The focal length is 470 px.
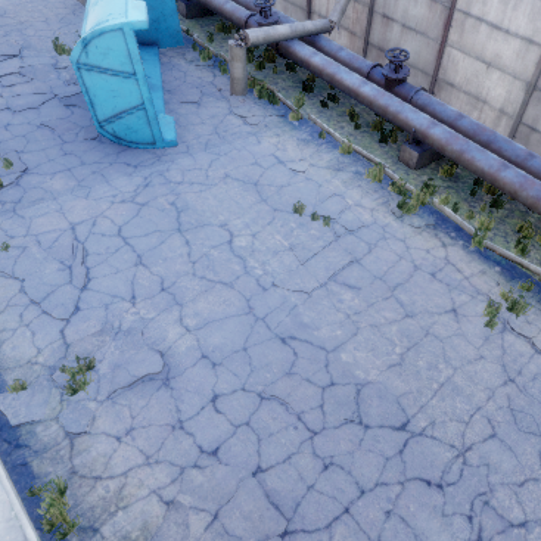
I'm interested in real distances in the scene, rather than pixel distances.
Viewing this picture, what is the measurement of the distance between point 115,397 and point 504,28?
11.7 meters

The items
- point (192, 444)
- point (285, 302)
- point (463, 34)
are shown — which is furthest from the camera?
point (463, 34)

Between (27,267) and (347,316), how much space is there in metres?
5.62

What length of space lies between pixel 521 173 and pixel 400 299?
12.9ft

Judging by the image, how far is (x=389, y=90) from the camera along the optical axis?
12.2m

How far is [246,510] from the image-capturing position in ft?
20.0

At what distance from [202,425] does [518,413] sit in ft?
15.7

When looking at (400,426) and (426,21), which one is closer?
(400,426)

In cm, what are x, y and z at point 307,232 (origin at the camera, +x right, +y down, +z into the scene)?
(82, -80, 976)

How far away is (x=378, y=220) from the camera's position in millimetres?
10070

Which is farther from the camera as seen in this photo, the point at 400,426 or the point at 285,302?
the point at 285,302

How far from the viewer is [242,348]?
780 cm

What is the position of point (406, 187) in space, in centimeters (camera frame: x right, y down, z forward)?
(327, -198, 1084)

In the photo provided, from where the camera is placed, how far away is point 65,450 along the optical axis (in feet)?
22.1

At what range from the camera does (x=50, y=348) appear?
25.7 feet

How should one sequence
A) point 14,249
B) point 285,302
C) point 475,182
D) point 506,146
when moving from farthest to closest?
1. point 475,182
2. point 506,146
3. point 14,249
4. point 285,302

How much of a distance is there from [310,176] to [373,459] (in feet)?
22.2

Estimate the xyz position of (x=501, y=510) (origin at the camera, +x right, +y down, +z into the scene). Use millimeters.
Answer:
(3119, 3227, 5943)

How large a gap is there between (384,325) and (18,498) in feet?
18.3

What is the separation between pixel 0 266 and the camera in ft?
29.3

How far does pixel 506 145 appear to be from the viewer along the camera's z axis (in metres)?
10.1

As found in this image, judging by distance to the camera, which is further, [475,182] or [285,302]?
[475,182]

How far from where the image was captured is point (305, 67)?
13233 mm
